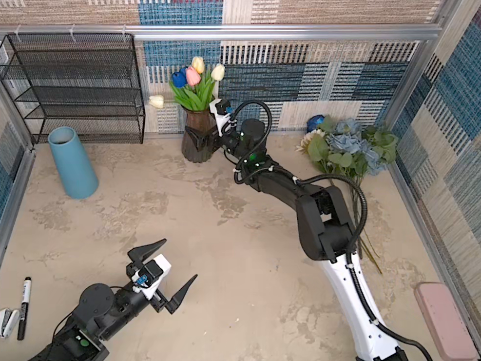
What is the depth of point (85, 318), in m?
0.586
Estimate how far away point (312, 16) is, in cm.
97.4
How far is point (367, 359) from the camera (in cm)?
67.6
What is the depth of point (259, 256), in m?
0.962
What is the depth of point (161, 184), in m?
1.128
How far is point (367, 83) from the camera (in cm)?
114.9
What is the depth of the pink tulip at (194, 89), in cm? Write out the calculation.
Actual size ~ 11.7 cm
Endpoints: (194, 68), (194, 110)
Size in pixels = 110 - 68 = 42 px
Focal length ~ 370 px
Depth = focal length * actual size / size in pixels = 370 * 11.7 / 42 = 103.1 cm
